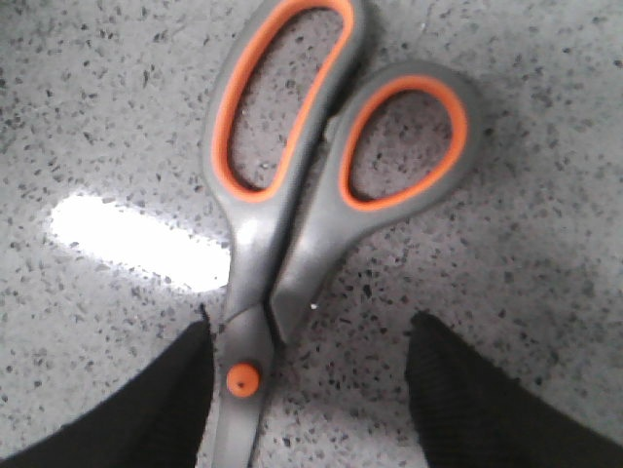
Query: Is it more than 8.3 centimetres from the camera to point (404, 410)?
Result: Yes.
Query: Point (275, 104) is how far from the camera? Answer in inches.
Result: About 5.9 inches.
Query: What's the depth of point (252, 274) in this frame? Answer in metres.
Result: About 0.144 metres.
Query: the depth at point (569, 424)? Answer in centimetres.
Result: About 7.0 centimetres.
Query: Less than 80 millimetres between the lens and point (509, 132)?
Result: No.
